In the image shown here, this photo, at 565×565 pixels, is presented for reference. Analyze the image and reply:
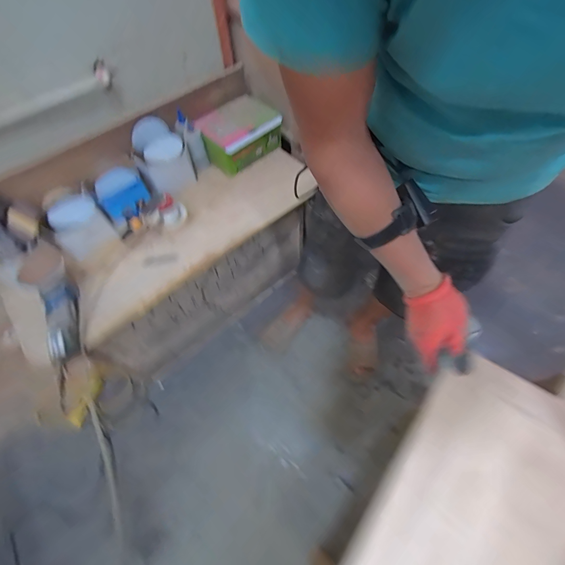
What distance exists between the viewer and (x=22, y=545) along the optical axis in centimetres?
91.5

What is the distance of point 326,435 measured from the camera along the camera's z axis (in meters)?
1.045

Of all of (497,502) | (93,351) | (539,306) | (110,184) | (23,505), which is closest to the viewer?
(497,502)

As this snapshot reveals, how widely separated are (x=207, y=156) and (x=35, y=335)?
718mm

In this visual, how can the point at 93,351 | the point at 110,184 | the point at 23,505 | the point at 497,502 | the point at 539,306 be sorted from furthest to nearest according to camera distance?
the point at 539,306 → the point at 23,505 → the point at 110,184 → the point at 93,351 → the point at 497,502

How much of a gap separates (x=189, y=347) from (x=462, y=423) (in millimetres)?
951

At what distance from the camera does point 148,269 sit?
2.685 ft

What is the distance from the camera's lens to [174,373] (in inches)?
43.27

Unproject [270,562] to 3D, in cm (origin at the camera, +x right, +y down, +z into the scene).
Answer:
(-3.5, 82.6, 86.3)

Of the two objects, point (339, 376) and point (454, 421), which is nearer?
point (454, 421)

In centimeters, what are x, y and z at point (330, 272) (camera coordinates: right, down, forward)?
(11.3, -2.4, 68.3)

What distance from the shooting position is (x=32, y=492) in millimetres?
977

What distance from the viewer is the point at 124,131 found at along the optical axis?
35.79 inches

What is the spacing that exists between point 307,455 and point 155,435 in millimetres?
584

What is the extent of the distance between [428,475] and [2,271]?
40.02 inches

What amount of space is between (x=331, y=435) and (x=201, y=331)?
610 millimetres

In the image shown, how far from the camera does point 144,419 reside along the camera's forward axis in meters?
1.114

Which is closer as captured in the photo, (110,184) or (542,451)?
(542,451)

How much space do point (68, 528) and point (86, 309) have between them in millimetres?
778

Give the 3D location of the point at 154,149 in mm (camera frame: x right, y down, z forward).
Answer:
(-389, -405, 889)

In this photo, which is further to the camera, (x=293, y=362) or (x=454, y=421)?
(x=293, y=362)

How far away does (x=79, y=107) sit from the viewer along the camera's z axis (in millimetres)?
816

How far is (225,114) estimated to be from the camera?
3.238ft
